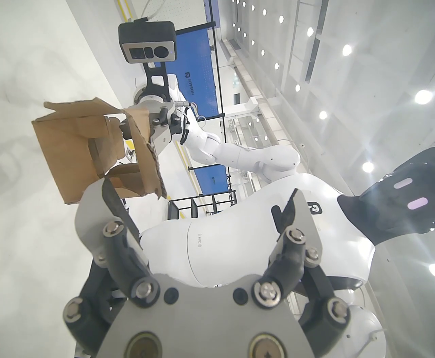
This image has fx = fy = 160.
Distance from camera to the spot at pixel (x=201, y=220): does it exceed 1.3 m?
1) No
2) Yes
1
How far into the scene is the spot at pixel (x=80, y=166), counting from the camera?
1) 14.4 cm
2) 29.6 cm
1
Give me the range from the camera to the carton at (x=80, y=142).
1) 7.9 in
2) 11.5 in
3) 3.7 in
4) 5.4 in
4
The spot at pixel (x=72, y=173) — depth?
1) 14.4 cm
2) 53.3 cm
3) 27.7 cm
1
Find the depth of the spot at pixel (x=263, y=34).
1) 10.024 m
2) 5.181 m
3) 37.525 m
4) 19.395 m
2
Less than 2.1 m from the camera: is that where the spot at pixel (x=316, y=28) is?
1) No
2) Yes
1
